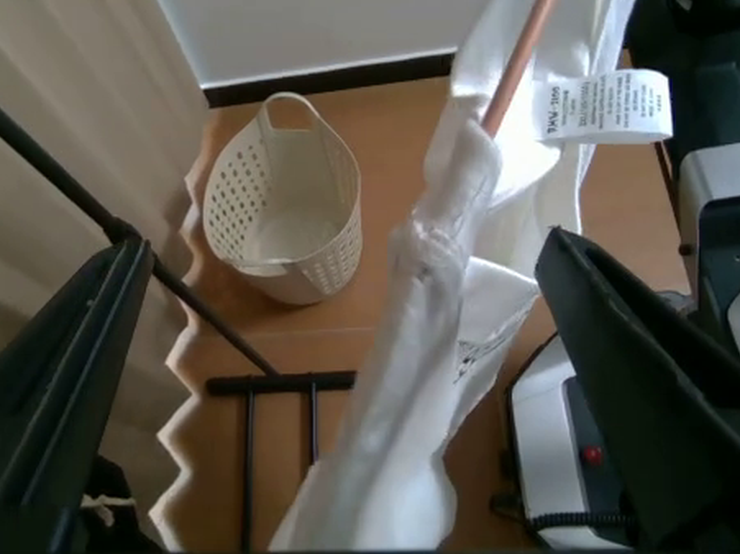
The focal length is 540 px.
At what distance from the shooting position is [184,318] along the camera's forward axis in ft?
4.58

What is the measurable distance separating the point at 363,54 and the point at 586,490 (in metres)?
1.24

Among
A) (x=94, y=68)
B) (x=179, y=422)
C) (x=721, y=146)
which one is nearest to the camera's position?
(x=721, y=146)

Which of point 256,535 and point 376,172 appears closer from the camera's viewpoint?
point 256,535

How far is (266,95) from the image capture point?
5.420 ft

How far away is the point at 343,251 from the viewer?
1224 millimetres

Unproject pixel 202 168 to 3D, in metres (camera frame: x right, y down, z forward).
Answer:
(-0.514, -0.335, 1.570)

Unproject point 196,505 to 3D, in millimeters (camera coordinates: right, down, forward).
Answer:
(-420, 553, 1232)

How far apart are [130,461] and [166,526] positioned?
0.835 ft

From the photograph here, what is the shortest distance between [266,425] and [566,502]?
0.68 metres

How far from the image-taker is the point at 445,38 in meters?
1.51

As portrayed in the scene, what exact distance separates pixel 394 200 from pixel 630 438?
1.40 m

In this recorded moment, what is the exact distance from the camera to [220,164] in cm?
124.8

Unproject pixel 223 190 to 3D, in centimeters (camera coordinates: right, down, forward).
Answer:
(-36.5, -21.5, 128.2)

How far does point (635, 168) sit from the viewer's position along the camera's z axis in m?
1.43

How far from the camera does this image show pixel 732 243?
47.7cm

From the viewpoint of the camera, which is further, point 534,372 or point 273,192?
point 273,192

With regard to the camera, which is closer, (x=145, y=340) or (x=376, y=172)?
(x=145, y=340)

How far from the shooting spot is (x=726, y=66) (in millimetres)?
506

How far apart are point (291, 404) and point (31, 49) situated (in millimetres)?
925

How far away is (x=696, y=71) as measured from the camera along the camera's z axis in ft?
1.68

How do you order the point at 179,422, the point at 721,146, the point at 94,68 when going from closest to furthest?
1. the point at 721,146
2. the point at 94,68
3. the point at 179,422

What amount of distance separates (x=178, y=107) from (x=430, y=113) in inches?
28.66
